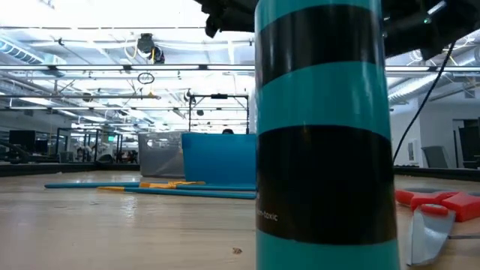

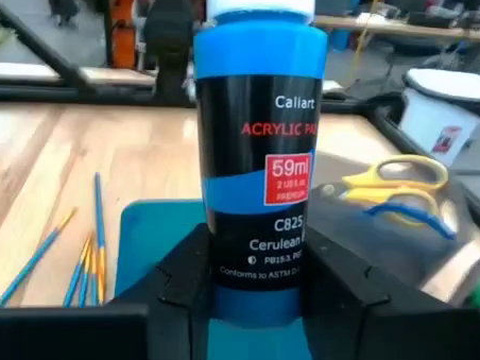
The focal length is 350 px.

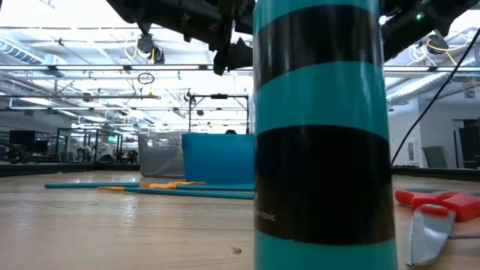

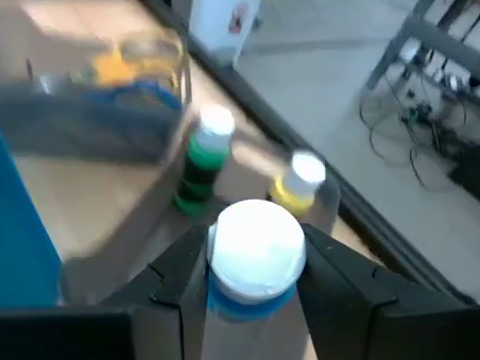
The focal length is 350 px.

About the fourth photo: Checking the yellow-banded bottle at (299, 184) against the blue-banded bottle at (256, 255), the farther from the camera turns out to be the yellow-banded bottle.
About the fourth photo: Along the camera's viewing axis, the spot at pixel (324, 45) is three hundred two centimetres out.
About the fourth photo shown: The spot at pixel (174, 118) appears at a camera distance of thirty-one centimetres.
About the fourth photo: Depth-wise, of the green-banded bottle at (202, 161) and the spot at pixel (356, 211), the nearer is the green-banded bottle at (202, 161).
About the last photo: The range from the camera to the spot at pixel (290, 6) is three hundred forty-one centimetres.
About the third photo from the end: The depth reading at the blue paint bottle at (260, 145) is eight centimetres.
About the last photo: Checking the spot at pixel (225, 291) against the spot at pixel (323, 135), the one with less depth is the spot at pixel (225, 291).
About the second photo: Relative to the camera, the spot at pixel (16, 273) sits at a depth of twenty-nine centimetres.
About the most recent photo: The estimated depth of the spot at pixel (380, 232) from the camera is thirty-seven centimetres.
